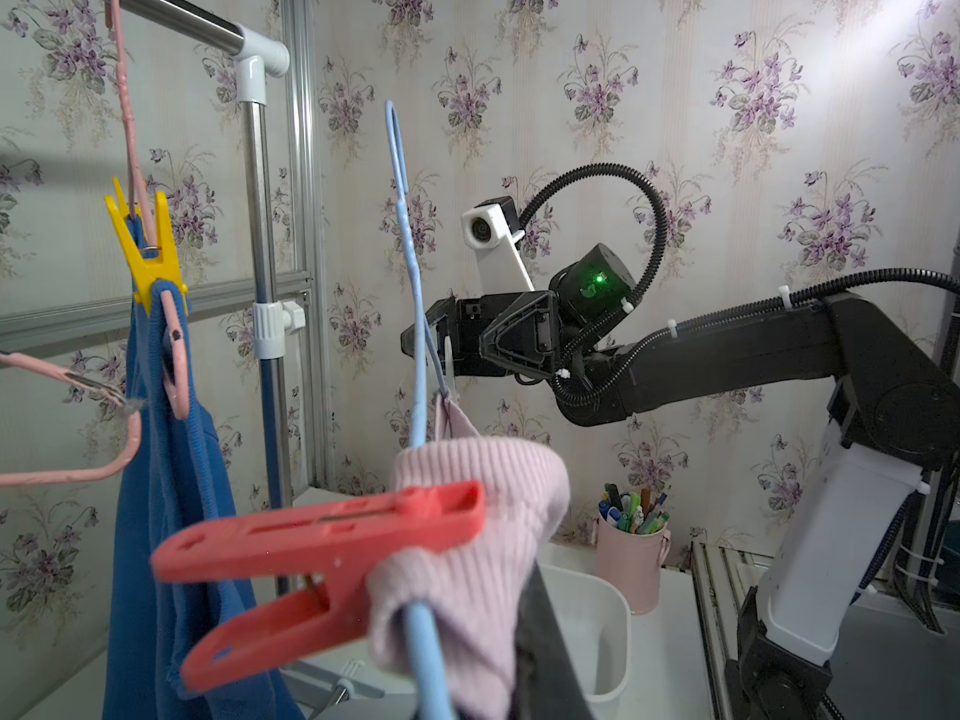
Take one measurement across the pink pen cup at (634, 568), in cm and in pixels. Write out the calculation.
Physical size ≈ 8.6 cm
Edge pixels: (596, 564), (659, 572)
Size in the image = √((659 - 596)² + (572 - 564)²) = 64 px
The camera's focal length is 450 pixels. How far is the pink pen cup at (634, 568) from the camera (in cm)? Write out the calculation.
Distance from the camera = focal length · physical size / size in the image = 450 · 8.6 / 64 = 60.5 cm
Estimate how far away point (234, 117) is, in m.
0.723
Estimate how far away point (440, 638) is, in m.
0.068
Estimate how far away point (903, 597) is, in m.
0.648
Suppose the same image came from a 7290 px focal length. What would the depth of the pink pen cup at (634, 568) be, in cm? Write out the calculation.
Distance from the camera = focal length · physical size / size in the image = 7290 · 8.6 / 64 = 979.6 cm
